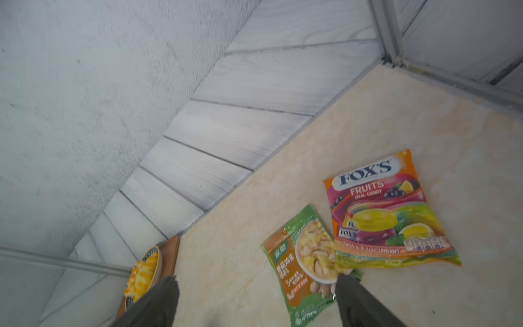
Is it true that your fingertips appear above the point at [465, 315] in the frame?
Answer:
yes
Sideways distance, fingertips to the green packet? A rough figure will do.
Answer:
right: 8 centimetres
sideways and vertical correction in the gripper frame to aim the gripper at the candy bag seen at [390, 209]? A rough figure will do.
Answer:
right: 17 centimetres, then down: 6 centimetres
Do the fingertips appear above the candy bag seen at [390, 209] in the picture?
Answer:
no
